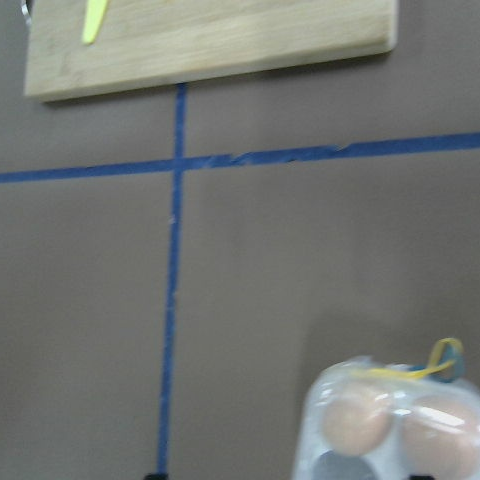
Determine whether the egg @ (357, 417) is wider than 20 millimetres. (Y/N) Answer: Y.
Estimate depth: the egg @ (357, 417). No need to be exact. Spell it out. Answer: Two hundred fifty-eight millimetres.
